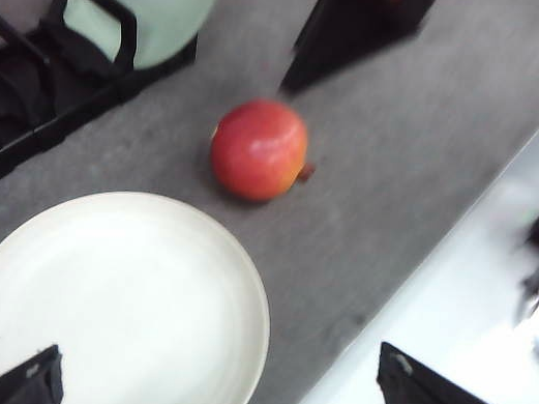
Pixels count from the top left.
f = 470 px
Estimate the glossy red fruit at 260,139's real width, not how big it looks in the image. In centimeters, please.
Best guess: 8.4 cm.
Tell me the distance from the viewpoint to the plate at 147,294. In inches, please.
Looks like 14.0 in.
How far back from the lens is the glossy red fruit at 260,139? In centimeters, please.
37.0 cm or so.
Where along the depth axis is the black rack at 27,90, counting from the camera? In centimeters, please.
It's about 42.2 cm away.
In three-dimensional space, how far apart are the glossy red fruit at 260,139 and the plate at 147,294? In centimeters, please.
14.9 cm
